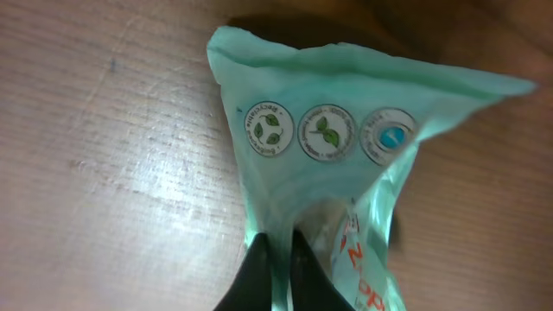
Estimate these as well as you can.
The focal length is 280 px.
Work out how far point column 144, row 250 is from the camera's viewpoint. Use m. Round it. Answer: Approximately 0.12 m.
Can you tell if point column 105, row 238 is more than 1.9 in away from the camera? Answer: Yes
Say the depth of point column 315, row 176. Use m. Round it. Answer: About 0.09 m from the camera.
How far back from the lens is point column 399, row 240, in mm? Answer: Close to 133 mm.
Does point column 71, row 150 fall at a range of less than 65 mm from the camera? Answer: No
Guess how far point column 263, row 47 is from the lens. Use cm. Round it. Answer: Around 9 cm.
